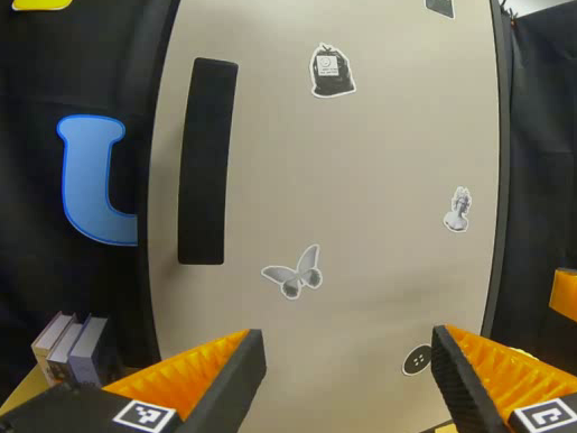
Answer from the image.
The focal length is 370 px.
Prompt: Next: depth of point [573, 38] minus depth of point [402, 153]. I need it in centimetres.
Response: Roughly 45.5 cm.

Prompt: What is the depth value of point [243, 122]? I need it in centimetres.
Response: Maybe 31.3 cm.

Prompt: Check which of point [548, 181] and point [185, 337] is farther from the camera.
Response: Point [548, 181] is more distant.

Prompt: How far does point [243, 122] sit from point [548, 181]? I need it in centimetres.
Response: I'd say 113.1 cm.

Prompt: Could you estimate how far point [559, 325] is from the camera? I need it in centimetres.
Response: I'd say 91.4 cm.

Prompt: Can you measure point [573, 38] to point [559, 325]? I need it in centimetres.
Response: Somewhere around 115.9 cm.

